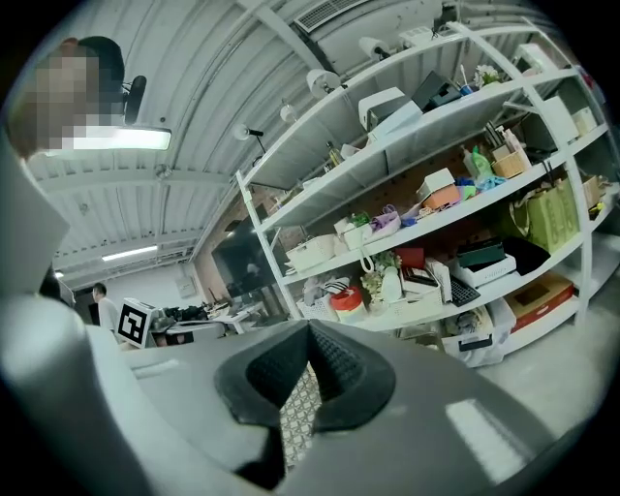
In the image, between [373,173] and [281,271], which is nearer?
[373,173]

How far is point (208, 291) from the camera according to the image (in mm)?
3655

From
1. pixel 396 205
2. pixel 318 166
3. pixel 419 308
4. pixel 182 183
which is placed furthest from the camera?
pixel 182 183

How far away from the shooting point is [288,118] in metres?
0.870

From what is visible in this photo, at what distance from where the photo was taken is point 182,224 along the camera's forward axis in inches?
103.05

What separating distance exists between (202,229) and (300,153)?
3.517 metres

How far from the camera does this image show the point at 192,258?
374.1 cm

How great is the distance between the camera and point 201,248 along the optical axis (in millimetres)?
3377

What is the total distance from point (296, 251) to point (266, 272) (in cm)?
63.1

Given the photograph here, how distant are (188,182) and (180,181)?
11.5 cm

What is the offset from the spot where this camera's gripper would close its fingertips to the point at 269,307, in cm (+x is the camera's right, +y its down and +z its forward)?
(-47.7, 66.2, 154.6)

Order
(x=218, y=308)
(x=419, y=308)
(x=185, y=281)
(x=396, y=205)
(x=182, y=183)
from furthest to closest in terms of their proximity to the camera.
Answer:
(x=185, y=281) > (x=218, y=308) > (x=182, y=183) > (x=396, y=205) > (x=419, y=308)

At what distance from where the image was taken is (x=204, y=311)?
2.090m

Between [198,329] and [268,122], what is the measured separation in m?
2.211

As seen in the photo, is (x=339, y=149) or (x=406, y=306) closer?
(x=406, y=306)

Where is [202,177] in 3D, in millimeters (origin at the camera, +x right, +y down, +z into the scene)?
(-1542, -1013, 1712)

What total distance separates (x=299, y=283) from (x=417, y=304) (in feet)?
4.536

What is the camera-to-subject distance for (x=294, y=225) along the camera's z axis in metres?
1.315

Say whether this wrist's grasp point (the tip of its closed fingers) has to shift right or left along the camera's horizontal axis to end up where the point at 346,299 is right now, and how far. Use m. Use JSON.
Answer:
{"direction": "right", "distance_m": 0.209}

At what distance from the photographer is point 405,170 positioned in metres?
0.961

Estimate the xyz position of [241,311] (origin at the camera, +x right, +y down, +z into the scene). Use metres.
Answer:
(-0.943, 0.875, 1.819)

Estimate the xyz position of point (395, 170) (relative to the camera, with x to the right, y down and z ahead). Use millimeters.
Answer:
(652, -596, 947)

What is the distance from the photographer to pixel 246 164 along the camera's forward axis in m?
1.846

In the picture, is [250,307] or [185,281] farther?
[185,281]

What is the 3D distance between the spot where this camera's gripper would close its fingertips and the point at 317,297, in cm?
82.3

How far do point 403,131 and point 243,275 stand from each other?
1753mm

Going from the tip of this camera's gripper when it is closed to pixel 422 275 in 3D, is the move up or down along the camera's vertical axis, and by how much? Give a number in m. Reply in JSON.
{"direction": "down", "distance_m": 0.074}
